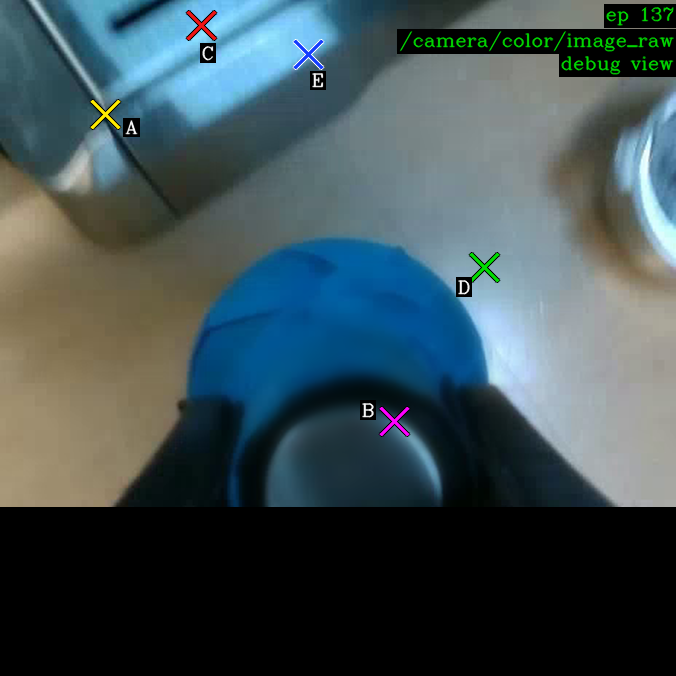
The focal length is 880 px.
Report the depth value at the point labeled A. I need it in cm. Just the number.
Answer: 19.7
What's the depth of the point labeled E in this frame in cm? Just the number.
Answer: 20.8
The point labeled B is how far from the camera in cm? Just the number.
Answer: 8.8
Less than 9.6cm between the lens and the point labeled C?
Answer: no
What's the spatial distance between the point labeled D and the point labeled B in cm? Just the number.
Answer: 17.2
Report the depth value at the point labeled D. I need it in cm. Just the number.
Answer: 25.6
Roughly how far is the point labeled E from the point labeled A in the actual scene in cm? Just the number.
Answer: 4.9
